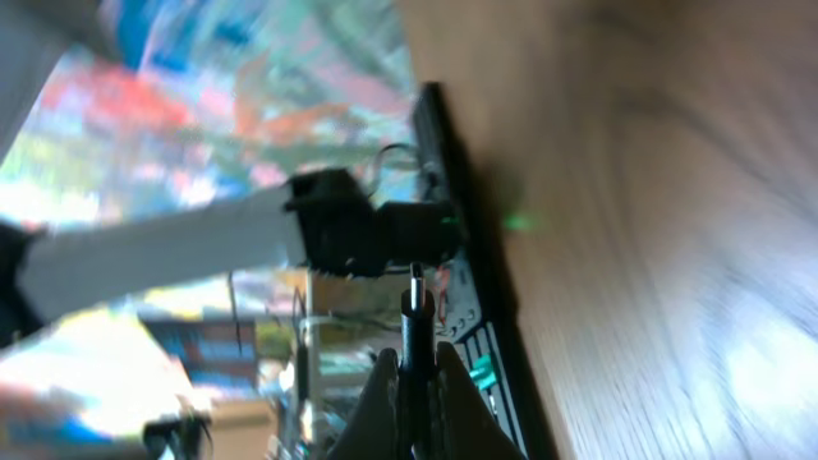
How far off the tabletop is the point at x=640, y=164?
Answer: 0.0 centimetres
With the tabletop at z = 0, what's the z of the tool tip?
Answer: 16.7 centimetres
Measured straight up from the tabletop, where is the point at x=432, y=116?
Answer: 1.9 centimetres
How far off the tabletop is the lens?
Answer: 19.9 centimetres
